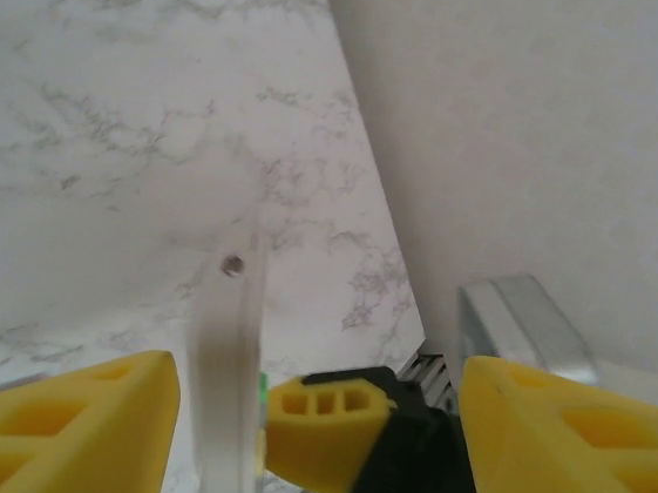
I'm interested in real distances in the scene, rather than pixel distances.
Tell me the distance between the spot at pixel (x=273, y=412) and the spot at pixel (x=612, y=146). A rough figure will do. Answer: about 515 mm
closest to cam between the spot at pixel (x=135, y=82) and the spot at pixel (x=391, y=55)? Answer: the spot at pixel (x=135, y=82)
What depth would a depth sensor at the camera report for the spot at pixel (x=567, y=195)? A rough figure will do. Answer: about 558 mm
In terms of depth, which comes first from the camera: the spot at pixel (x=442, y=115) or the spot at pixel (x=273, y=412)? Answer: the spot at pixel (x=273, y=412)
